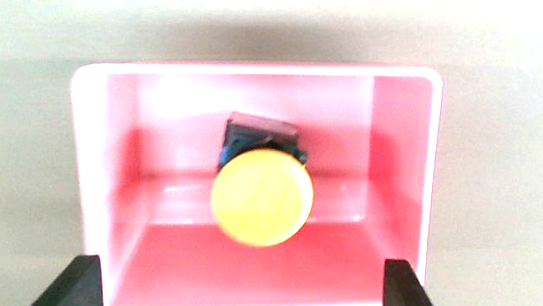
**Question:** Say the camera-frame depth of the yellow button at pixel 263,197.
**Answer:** 18.3 centimetres.

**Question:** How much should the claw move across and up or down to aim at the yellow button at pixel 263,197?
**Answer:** 0.5 centimetres to the right / 1.9 centimetres up.

